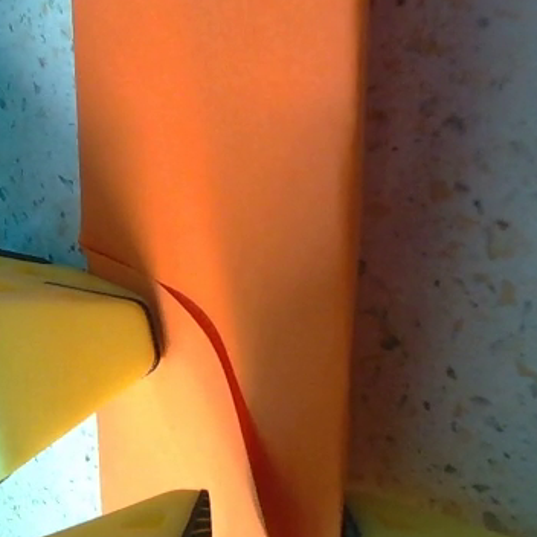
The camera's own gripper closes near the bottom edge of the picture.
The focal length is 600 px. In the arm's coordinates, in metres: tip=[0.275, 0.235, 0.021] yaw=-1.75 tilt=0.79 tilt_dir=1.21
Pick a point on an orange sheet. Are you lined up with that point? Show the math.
Orange sheet: at (218, 35)
Where the gripper would land, going straight down: (314, 488)
Error right in the image ≈ -0.021 m
Error up in the image ≈ 0.070 m
Image right, in the arm's axes = (cos(yaw), sin(yaw)) = (cos(-1.75), sin(-1.75)) = (-0.178, -0.984)
Image up, in the arm's axes = (-sin(yaw), cos(yaw)) = (0.984, -0.178)
Move = error right × image right + error up × image up = -0.021 × (-0.178, -0.984) + 0.070 × (0.984, -0.178) = (0.073, 0.008) m
Target = tip + move = (0.275, 0.235) + (0.073, 0.008) = (0.348, 0.243) m
Distance to move = √(0.073² + 0.008²) = 0.073 m
Lined up (within 0.02 m)? 0.073 ≥ 0.02, so no
